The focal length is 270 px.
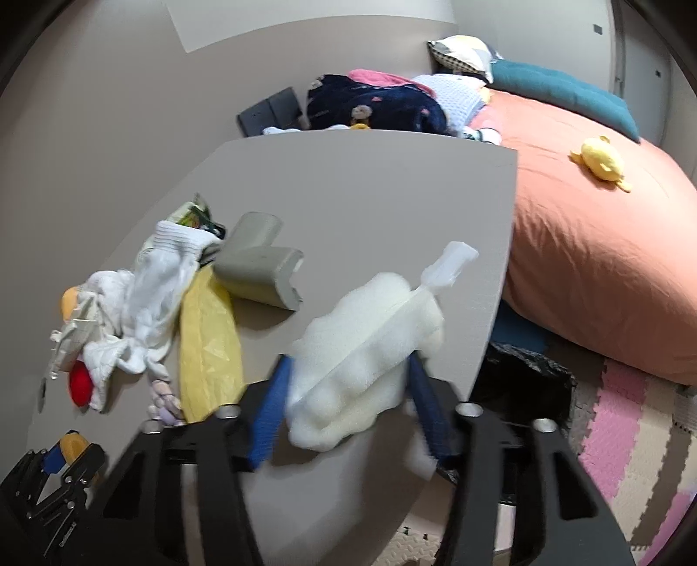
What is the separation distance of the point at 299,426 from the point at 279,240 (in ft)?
0.486

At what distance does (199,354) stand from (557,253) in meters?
0.749

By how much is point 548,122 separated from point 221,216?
1.415 m

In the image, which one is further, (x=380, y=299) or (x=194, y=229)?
(x=194, y=229)

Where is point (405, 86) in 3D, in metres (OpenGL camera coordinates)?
(0.118, 0.426, -0.424)

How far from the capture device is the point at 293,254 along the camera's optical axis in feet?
0.491

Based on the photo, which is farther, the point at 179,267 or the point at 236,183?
the point at 236,183

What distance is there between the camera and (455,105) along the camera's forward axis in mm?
608

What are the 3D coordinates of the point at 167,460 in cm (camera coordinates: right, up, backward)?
(-5.3, -4.9, -5.3)

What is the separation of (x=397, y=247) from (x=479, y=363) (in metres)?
0.091

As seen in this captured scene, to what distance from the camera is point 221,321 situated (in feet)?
0.496

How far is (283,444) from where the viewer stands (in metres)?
0.118

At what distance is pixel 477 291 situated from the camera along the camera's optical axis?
14.3 cm

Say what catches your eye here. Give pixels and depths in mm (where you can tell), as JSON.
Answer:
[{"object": "white foam scrap", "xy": [362, 361], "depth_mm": 106}, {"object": "foam floor mat", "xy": [631, 435]}, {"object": "bag", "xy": [519, 379], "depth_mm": 604}]

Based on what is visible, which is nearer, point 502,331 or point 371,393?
point 371,393

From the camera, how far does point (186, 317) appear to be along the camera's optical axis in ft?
0.487

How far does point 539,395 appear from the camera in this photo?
22.66 inches

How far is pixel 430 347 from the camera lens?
0.123 meters
